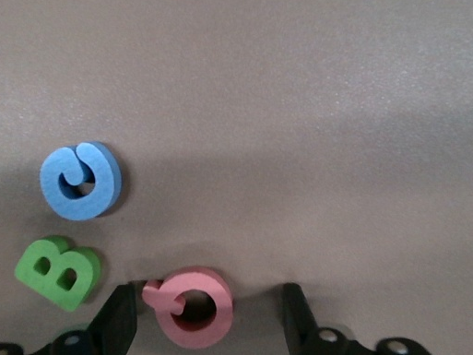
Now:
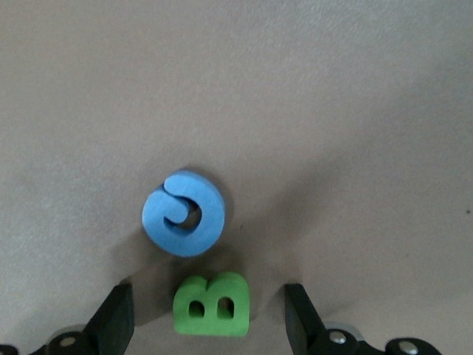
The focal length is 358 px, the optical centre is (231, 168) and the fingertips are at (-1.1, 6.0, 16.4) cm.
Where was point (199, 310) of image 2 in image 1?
[44, 268]
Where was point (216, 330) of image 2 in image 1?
[49, 293]
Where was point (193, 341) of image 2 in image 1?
[24, 291]
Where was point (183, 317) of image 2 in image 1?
[26, 266]
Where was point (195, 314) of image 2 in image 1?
[38, 269]
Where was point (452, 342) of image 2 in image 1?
out of view
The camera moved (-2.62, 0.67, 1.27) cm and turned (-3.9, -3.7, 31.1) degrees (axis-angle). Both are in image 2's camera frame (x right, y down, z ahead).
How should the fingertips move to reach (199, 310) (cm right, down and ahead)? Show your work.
Match in image 1: (44, 268)
Lens distortion: small
Corrected for the turn = (44, 268) rotated by (3.9, 3.7, -31.1) degrees = (143, 313)
Shift in x = 143 - 199 = -56 px
Pixels from centre = 143 - 231 = -88 px
Depth = (focal length * move right - pixels from centre * move ahead) / shift = (358 * (-2.62) - (-88) * 1.27) / (-56) = (-937.96 - (-111.76)) / (-56) = -826.2 / (-56) = 14.8 cm
Right of the camera = (x - centre x) * depth / focal length = (199 - 231) * 14.8 / 358 = -1.3 cm
Down from the camera = (y - centre y) * depth / focal length = (310 - 168) * 14.8 / 358 = 5.9 cm
Offset = (right, down, depth) - fingertips = (-1.3, 5.9, 14.8) - (-1.1, 6.0, 16.4) = (-0.2, -0.1, -1.6) cm
Between the fingers? yes
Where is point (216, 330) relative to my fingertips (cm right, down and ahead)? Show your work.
Match in image 1: (49, 293)
Lens distortion: small
Corrected for the turn = (49, 293) rotated by (3.9, 3.7, -31.1) degrees = (160, 330)
Shift in x = 160 - 216 = -56 px
Pixels from centre = 160 - 231 = -71 px
Depth = (focal length * move right - pixels from centre * move ahead) / shift = (358 * (-2.62) - (-71) * 1.27) / (-56) = (-937.96 - (-90.17)) / (-56) = -847.79 / (-56) = 15.1 cm
Right of the camera = (x - centre x) * depth / focal length = (216 - 231) * 15.1 / 358 = -0.6 cm
Down from the camera = (y - centre y) * depth / focal length = (330 - 168) * 15.1 / 358 = 6.8 cm
Offset = (right, down, depth) - fingertips = (-0.6, 6.8, 15.1) - (-1.1, 6.0, 16.4) = (0.5, 0.8, -1.3) cm
Between the fingers? yes
